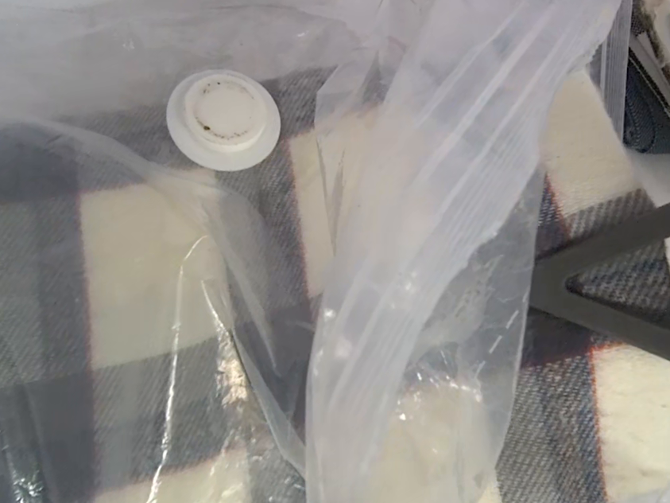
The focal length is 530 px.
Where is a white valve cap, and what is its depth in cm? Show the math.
Location: (222, 110)
Opposite edges: (167, 120), (280, 120)
Apparent span = 280 − 167 = 113 px
Actual span ≈ 5.6 cm
Depth = focal length × actual span ÷ apparent span = 530 × 5.6 ÷ 113 = 26.3 cm
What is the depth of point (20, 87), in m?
0.319
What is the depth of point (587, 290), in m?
0.201
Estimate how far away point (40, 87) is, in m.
0.322
